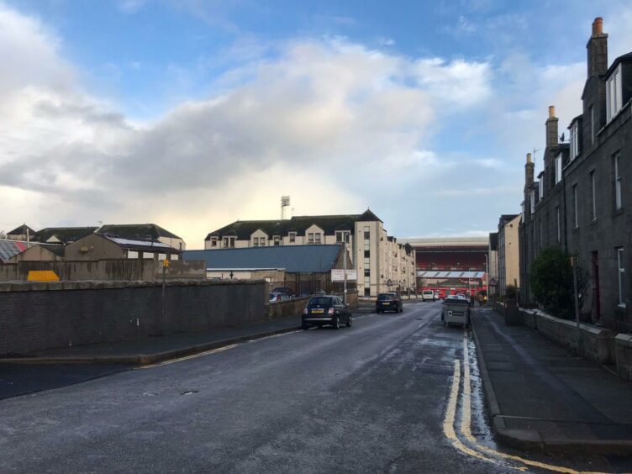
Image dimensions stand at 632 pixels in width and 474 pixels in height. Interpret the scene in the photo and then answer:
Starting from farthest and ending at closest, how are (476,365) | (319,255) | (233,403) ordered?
(319,255)
(476,365)
(233,403)

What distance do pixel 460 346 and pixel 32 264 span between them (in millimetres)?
28263

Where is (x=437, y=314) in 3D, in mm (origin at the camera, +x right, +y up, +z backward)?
(9313, -5962, -40281)

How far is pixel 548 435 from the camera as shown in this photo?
664cm

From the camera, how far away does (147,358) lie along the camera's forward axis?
13.2m

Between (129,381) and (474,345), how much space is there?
12.9 m

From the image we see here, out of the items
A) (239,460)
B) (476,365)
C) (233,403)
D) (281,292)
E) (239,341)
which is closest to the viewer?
(239,460)

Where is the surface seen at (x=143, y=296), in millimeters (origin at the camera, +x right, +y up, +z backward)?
(-5790, -1986, -17609)

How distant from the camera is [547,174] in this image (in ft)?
98.6

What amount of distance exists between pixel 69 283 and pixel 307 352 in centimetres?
700

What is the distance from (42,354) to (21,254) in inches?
1249

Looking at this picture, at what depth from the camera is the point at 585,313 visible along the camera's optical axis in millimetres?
19797

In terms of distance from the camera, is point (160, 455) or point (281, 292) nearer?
point (160, 455)

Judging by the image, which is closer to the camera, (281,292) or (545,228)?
(545,228)

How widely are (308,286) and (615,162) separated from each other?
28.0m

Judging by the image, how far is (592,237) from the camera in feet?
63.7

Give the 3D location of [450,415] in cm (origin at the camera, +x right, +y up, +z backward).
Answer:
(208, -277, -815)

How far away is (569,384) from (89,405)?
28.7 ft

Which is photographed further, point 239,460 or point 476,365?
point 476,365

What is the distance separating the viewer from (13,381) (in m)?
10.2

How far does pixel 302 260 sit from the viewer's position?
62.2 metres

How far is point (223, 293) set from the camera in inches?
893

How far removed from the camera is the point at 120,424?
712cm
